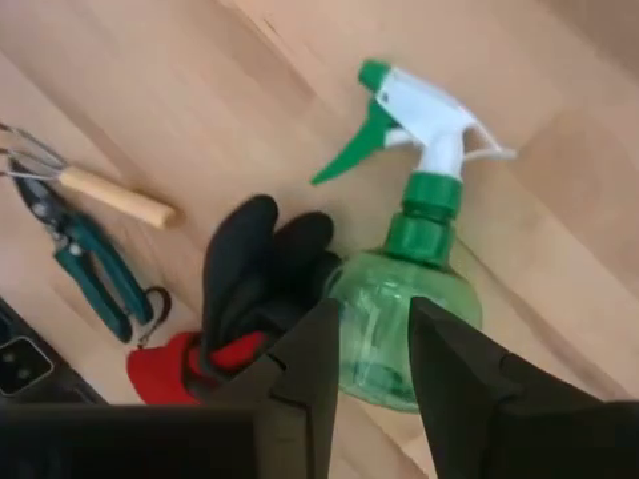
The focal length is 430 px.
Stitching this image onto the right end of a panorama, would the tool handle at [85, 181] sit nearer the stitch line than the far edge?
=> yes
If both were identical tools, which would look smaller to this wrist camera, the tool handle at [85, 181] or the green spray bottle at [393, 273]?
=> the tool handle
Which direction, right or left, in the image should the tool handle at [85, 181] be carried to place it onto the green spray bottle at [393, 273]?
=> right
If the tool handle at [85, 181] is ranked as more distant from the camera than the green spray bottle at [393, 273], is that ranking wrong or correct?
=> correct
